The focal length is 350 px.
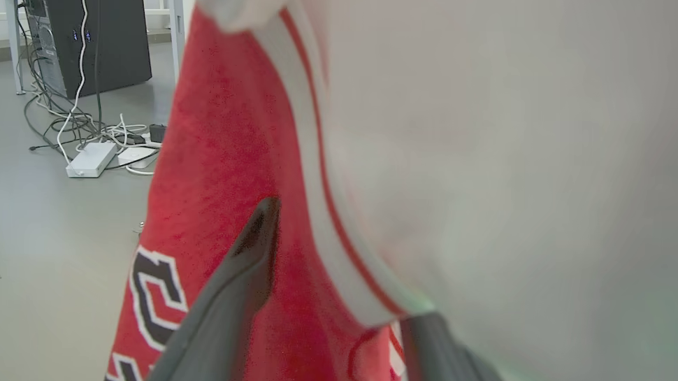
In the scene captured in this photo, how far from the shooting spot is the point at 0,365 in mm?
535

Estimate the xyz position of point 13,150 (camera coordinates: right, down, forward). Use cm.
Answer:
(-113.8, -14.0, 112.1)

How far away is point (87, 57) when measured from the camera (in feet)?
4.922

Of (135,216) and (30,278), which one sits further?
(135,216)

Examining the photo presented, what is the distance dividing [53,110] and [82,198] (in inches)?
30.78

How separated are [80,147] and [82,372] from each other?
3.047 feet

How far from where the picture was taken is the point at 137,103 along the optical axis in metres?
1.700

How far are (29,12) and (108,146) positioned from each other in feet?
2.519

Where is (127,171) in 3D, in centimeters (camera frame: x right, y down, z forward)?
(-70.4, -6.3, 110.5)

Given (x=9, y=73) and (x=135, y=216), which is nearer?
(x=135, y=216)

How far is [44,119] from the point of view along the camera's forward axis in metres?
1.339

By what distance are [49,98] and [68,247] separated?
113.3 centimetres

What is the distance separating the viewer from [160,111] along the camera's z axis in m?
1.653

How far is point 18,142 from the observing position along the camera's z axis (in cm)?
117.2

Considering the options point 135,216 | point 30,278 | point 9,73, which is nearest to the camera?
point 30,278

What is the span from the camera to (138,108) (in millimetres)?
1649

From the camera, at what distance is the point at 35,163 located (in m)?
1.070

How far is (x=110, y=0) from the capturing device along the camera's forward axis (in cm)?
161.2

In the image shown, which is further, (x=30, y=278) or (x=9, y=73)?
(x=9, y=73)

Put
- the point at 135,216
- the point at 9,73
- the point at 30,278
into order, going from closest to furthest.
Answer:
the point at 30,278 → the point at 135,216 → the point at 9,73

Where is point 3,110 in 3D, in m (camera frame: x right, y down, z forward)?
(-1.450, -0.348, 1.377)

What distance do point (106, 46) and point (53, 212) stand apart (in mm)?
1189

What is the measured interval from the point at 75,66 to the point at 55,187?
2.629 ft
